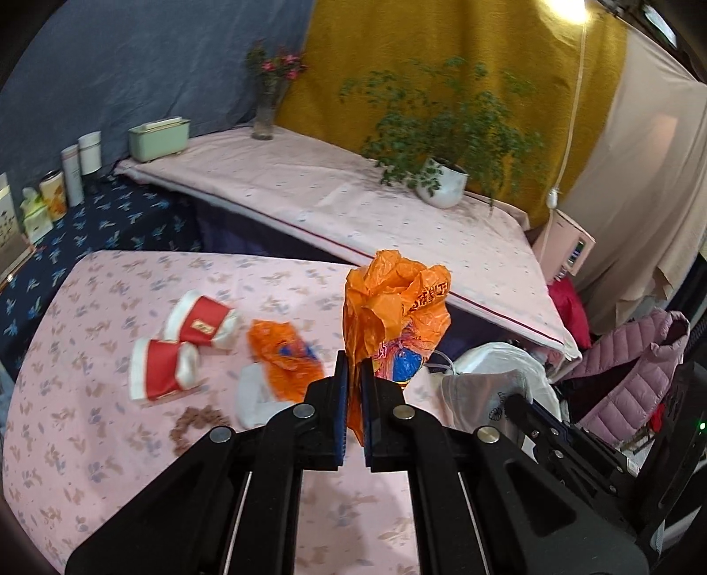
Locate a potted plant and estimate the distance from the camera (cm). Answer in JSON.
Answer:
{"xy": [442, 181], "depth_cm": 74.1}

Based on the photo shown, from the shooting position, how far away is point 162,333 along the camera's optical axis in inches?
12.02

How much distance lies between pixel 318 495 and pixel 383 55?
3.934ft

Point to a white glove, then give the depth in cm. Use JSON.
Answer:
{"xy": [253, 394], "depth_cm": 24.9}

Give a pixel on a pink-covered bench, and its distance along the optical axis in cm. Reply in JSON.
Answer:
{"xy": [353, 208], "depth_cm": 64.2}

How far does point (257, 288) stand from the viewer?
42.0 cm

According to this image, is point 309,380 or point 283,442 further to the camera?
point 309,380

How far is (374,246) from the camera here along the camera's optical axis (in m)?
0.52

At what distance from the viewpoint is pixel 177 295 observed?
0.36m

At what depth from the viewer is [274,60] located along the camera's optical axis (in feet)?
2.38

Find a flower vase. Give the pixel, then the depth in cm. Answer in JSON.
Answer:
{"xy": [265, 111], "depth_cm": 90.8}

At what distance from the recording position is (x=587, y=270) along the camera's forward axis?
935 millimetres

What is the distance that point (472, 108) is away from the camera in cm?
61.4

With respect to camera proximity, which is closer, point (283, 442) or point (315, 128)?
point (283, 442)

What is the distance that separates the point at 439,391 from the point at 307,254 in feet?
1.25

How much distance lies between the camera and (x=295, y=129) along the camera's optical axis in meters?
1.09

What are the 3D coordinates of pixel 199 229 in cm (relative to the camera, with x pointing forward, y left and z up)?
(77.9, 50.8, 19.0)

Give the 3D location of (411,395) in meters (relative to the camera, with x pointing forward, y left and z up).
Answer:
(0.344, -0.077, -0.147)

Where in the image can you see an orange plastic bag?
[395, 314]

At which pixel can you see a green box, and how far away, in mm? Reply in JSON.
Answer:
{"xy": [158, 136], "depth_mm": 571}

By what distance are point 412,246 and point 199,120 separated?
99.3cm

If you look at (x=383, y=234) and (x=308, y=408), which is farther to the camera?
(x=383, y=234)

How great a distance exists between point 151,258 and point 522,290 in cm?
82.5
